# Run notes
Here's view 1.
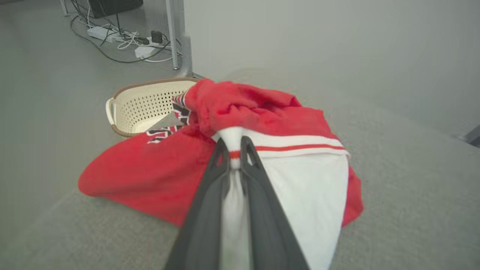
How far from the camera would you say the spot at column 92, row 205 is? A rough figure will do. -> 15 centimeters
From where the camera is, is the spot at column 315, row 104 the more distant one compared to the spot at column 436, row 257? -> Yes
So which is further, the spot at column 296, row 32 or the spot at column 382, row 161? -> The spot at column 296, row 32
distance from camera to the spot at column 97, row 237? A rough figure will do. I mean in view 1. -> 14 centimeters
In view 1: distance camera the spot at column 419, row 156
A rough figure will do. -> 23 centimeters
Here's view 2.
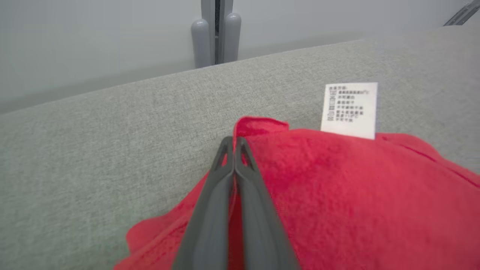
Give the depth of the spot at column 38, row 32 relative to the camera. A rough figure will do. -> 29 centimeters
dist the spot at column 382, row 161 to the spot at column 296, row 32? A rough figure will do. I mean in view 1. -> 47 centimeters
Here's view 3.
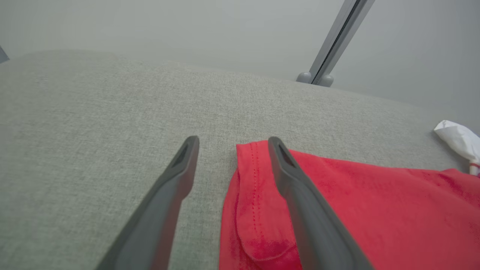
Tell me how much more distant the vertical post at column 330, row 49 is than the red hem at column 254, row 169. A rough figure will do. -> 37 centimeters
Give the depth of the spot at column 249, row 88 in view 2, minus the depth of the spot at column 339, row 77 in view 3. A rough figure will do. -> -42 centimeters
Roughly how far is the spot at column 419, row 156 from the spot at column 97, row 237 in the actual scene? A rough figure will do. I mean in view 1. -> 36 centimeters
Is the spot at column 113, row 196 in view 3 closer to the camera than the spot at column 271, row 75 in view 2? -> Yes
